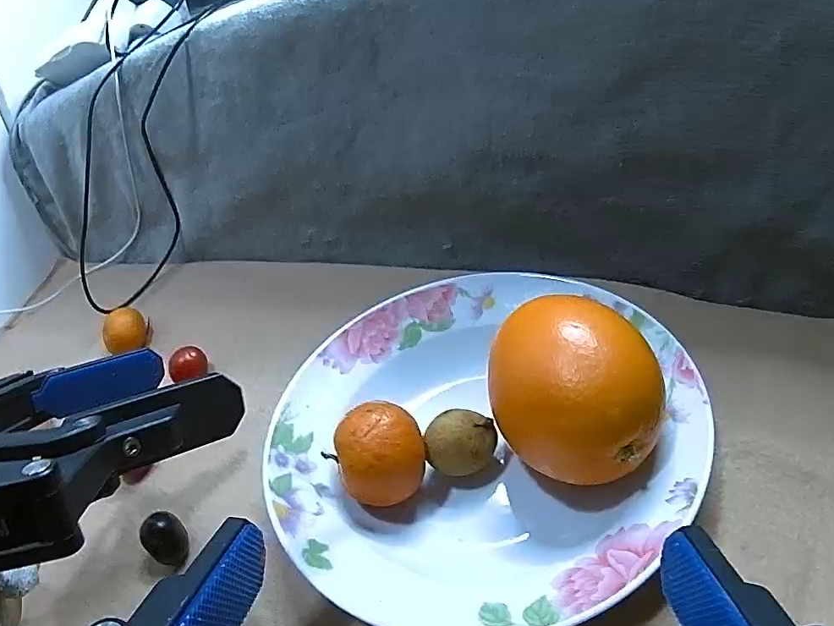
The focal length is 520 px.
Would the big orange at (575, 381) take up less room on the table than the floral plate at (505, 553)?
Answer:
yes
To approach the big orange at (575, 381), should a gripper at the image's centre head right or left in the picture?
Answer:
right
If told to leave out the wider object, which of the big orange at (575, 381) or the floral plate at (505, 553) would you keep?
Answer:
the big orange
